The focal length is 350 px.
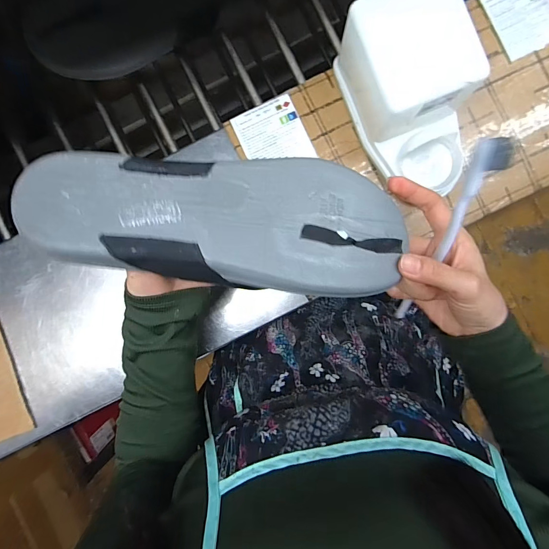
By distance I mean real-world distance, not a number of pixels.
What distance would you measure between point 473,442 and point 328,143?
0.325 m

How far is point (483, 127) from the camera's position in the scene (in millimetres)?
401

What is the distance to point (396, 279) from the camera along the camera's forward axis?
0.261 metres

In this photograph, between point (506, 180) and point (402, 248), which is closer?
point (402, 248)

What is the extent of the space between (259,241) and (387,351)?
0.255 metres

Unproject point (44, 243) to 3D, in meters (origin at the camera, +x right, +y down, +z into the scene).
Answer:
(-0.150, -0.020, 0.231)

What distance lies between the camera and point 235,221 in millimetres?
247

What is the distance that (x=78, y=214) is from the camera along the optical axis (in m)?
0.235

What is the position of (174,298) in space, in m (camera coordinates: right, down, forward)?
(-0.084, 0.020, 0.301)

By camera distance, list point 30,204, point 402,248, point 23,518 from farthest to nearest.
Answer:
1. point 23,518
2. point 402,248
3. point 30,204

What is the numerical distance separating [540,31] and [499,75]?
70 millimetres

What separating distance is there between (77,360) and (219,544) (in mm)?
319

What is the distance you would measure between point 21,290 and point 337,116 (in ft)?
1.438

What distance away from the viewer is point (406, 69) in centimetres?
30.9

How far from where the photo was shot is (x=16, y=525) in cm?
66.2

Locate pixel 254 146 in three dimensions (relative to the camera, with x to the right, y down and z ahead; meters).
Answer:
(-0.024, -0.152, 0.414)

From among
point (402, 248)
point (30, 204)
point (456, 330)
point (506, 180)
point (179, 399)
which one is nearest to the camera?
point (30, 204)

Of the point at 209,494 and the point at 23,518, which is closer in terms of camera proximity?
the point at 209,494

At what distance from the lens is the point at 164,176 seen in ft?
0.810

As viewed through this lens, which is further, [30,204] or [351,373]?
[351,373]

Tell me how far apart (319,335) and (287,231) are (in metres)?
0.223

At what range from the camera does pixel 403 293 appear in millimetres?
304

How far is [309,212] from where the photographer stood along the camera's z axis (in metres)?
0.255
